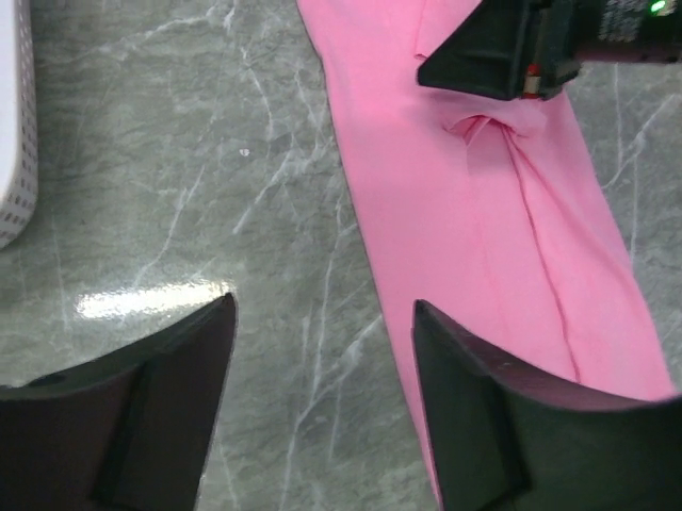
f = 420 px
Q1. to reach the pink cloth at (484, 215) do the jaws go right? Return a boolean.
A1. True

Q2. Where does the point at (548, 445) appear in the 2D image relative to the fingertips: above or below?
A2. Below.

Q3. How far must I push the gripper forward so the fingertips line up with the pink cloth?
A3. 18.5 cm.

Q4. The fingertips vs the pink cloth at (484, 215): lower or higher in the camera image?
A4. Lower.

